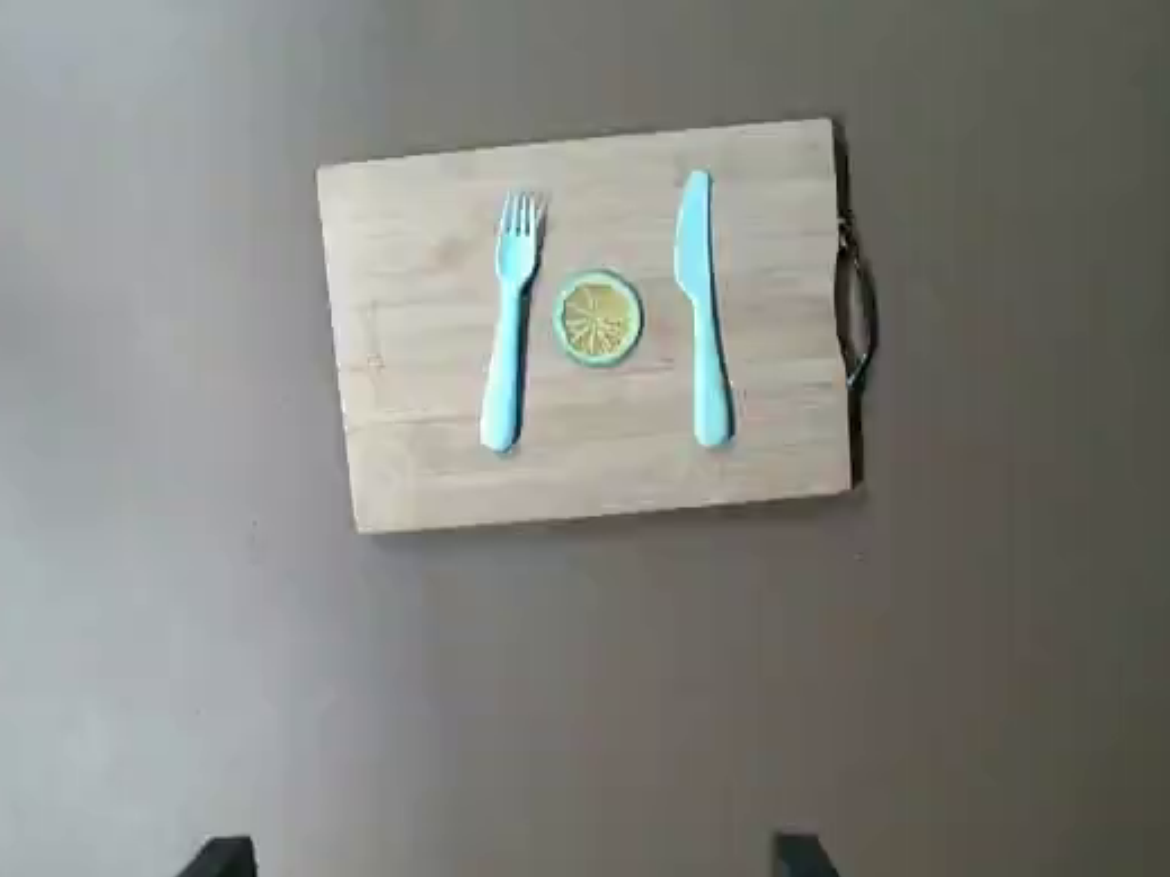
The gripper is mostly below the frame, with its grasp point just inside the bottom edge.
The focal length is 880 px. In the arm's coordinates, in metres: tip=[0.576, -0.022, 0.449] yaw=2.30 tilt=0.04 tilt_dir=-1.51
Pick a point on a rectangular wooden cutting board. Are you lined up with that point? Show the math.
Rectangular wooden cutting board: at (607, 445)
Going straight down, the gripper lands at: (577, 556)
Offset right in the image ≈ 0.021 m
Offset up in the image ≈ 0.076 m
Image right, in the arm's axes = (cos(yaw), sin(yaw)) = (cos(2.30), sin(2.30)) = (-0.666, 0.746)
Image up, in the arm's axes = (-sin(yaw), cos(yaw)) = (-0.746, -0.666)
Move = offset right × image right + offset up × image up = 0.021 × (-0.666, 0.746) + 0.076 × (-0.746, -0.666) = (-0.071, -0.035) m
Target = tip + move = (0.576, -0.022) + (-0.071, -0.035) = (0.505, -0.057) m
Distance to move = √((-0.071)² + (-0.035)²) = 0.079 m
Lined up (within 0.02 m)? 0.079 ≥ 0.02, so no
